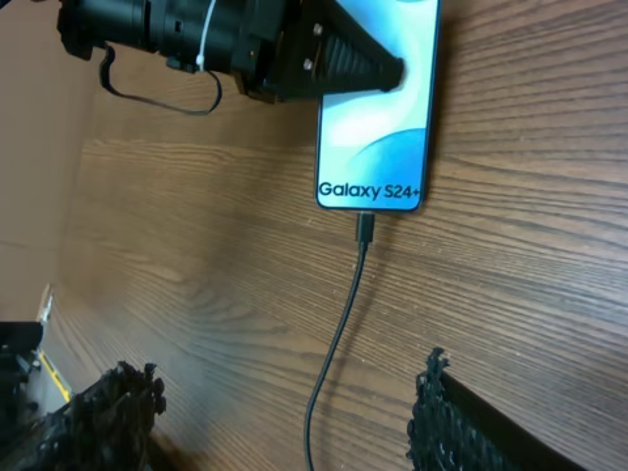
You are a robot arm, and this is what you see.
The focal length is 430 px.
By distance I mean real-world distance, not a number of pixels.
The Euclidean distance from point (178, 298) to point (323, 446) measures 26 centimeters.
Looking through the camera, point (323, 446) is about 34 centimeters away.
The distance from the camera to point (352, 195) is 29 centimeters.
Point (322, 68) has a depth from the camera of 26 centimeters.
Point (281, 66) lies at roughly 25 centimeters from the camera.
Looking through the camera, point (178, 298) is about 51 centimeters away.
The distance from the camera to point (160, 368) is 51 centimeters.
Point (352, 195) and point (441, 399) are 22 centimeters apart.
